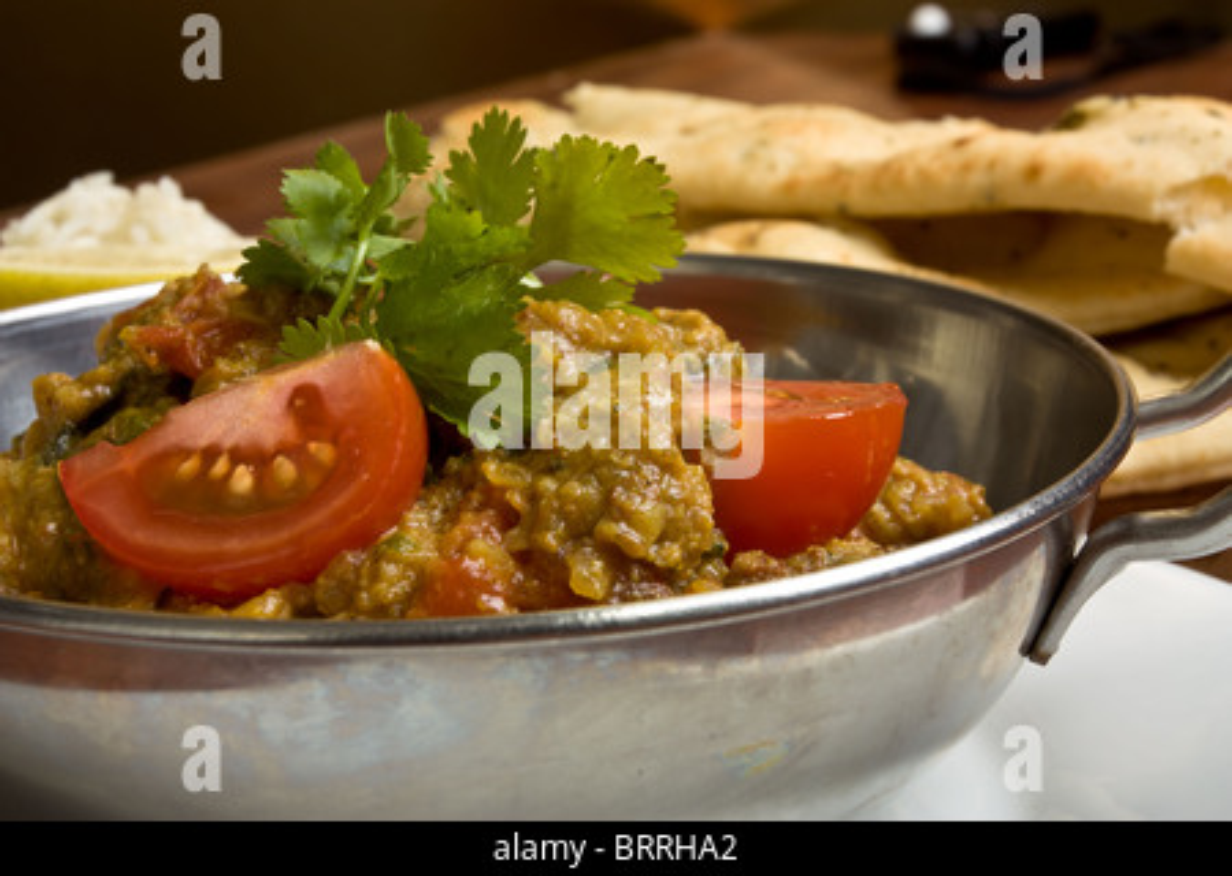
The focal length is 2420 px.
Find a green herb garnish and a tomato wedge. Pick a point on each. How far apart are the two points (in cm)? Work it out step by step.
Green herb garnish: pixel (464, 247), depth ≈ 34.1 cm
Tomato wedge: pixel (258, 477), depth ≈ 32.0 cm
Offset in the image plane ≈ 4.1 cm
Depth offset = 34.1 − 32.0 = 2.1 cm
Total distance = √(offset in the image plane² + depth offset²) = √(4.1² + 2.1²) = 4.6 cm
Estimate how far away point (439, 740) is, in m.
0.297
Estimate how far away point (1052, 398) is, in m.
0.395
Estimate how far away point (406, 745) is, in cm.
29.7
